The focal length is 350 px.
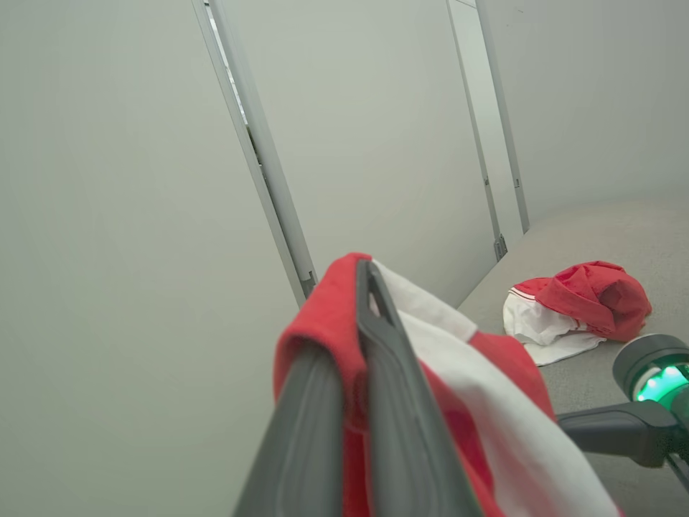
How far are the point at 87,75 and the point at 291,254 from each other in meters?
0.450

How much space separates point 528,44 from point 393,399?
1401 mm

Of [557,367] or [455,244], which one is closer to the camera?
[557,367]

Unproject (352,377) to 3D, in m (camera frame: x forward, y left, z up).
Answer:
(0.068, -0.002, -0.023)

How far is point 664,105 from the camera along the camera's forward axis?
2.980ft

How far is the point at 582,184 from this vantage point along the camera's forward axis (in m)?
1.161

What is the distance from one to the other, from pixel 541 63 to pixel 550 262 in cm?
75.6

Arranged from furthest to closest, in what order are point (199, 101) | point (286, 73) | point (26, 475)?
point (286, 73)
point (199, 101)
point (26, 475)

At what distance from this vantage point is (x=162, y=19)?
0.562m

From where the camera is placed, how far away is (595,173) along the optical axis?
3.662 ft

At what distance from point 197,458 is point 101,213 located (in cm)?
42.3

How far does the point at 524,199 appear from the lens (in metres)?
1.338

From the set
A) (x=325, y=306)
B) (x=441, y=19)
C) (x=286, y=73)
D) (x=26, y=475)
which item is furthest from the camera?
(x=441, y=19)

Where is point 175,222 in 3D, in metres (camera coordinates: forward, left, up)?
(0.586, 0.277, 0.059)

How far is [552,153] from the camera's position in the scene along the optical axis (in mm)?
1189

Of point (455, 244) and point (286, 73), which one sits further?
point (455, 244)

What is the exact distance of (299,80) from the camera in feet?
2.496

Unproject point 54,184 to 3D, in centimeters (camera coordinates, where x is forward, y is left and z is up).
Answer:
(47.2, 38.7, 9.9)

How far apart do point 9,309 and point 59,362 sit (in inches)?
3.61

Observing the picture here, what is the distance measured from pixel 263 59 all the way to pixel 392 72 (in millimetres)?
465

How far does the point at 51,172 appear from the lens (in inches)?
18.47

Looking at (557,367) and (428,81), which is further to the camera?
(428,81)

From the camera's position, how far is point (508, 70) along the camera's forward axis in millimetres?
1168
